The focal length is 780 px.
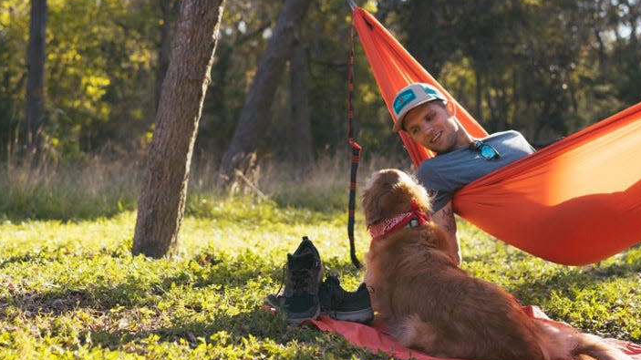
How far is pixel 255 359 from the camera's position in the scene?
11.8ft

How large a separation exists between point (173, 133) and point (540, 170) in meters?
2.67

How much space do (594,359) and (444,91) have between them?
234cm

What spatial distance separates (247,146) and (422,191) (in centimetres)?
879

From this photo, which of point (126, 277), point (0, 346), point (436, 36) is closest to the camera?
point (0, 346)

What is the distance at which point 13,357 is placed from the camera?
10.7 ft

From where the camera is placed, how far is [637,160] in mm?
4285

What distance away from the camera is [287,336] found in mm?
4031

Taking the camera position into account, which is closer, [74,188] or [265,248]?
[265,248]

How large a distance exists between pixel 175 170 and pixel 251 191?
5559 mm

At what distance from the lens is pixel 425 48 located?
18049mm

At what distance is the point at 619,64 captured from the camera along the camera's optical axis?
2049 cm

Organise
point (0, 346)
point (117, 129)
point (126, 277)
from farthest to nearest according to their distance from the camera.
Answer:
point (117, 129), point (126, 277), point (0, 346)

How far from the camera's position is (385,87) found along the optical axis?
5678mm

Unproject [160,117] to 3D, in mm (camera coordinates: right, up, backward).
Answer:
(-1177, 462, -5727)

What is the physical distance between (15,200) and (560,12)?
51.3ft

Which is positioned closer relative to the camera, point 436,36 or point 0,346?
point 0,346

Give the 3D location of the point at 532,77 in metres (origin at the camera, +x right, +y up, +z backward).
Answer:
(5.59, 2.72, -20.77)

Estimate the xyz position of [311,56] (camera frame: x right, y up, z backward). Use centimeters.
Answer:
(-25, 338, -2133)

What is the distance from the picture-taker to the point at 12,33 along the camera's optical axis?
853 inches

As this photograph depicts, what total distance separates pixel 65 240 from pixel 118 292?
2.23 metres

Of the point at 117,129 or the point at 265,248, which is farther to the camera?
the point at 117,129

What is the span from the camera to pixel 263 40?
2290 centimetres
